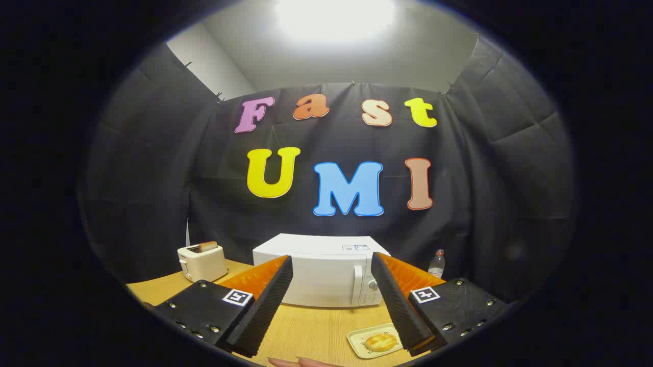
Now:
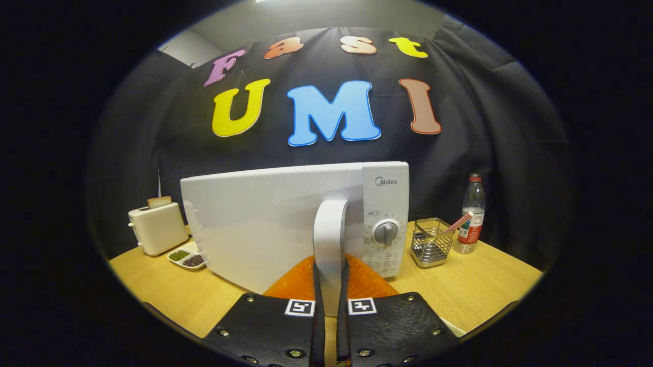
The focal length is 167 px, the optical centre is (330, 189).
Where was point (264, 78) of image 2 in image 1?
[294, 146]
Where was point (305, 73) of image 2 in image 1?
[329, 144]
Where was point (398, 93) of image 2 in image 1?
[402, 174]
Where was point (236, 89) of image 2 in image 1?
[269, 151]
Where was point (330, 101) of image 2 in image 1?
[349, 181]
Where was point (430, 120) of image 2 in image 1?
[424, 197]
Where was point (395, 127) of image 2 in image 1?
[395, 204]
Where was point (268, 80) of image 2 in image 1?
[298, 150]
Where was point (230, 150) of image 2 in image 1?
[264, 208]
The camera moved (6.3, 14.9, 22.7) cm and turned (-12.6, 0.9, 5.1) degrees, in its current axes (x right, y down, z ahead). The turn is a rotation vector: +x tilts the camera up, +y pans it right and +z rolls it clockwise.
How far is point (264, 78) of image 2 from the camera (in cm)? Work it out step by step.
In image 1: (294, 146)
Lens distortion: too large to triangulate
Depth ≈ 55.3 cm
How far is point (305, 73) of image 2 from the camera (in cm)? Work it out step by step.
In image 1: (329, 144)
Lens distortion: too large to triangulate
Depth ≈ 54.2 cm
